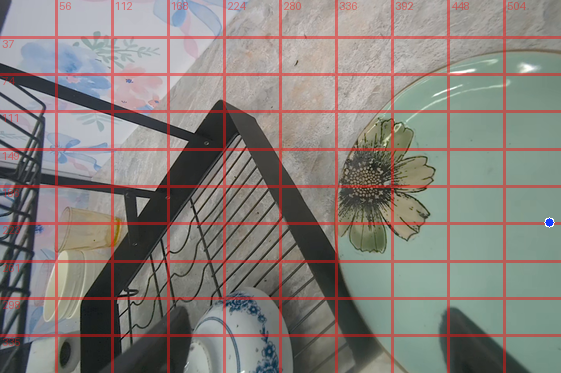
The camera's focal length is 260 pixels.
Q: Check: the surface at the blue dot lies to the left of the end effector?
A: no
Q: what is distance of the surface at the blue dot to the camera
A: 15.5 cm
